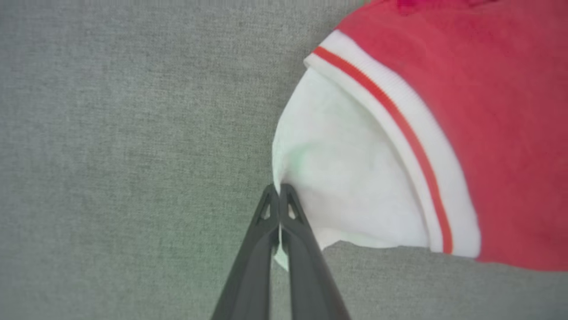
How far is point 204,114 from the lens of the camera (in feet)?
0.396

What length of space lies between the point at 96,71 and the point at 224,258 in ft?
0.427

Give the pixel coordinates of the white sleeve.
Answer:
[346, 186]

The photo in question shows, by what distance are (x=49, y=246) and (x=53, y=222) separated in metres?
0.017

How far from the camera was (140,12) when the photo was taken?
0.119 meters

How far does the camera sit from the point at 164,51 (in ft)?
0.392

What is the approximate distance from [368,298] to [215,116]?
0.480ft

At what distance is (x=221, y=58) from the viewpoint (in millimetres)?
119

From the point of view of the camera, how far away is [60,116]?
4.78 inches

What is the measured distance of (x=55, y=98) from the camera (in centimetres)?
12.1

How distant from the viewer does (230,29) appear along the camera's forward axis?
0.119 meters

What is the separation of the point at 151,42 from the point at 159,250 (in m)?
0.120

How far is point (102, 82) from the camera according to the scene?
120 millimetres

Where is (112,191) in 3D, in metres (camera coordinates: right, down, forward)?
(-0.098, 0.022, 0.124)

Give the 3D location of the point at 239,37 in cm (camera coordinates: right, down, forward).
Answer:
(-2.4, -6.4, 11.9)
